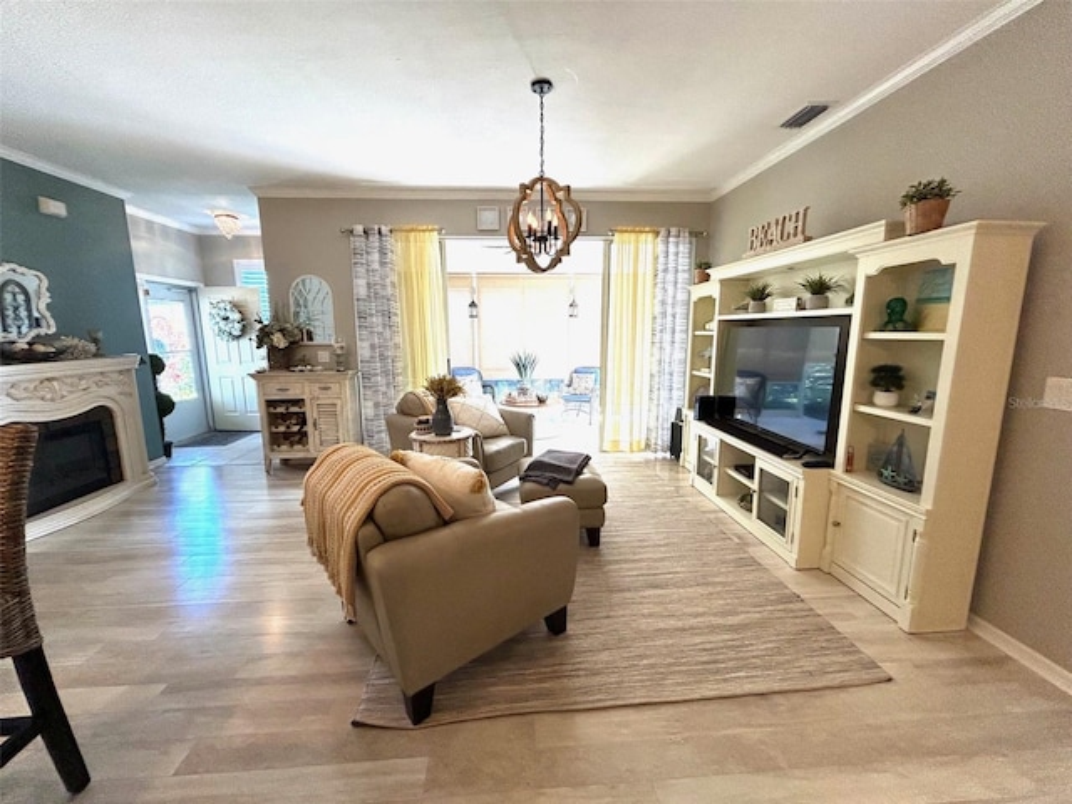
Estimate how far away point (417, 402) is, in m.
3.77
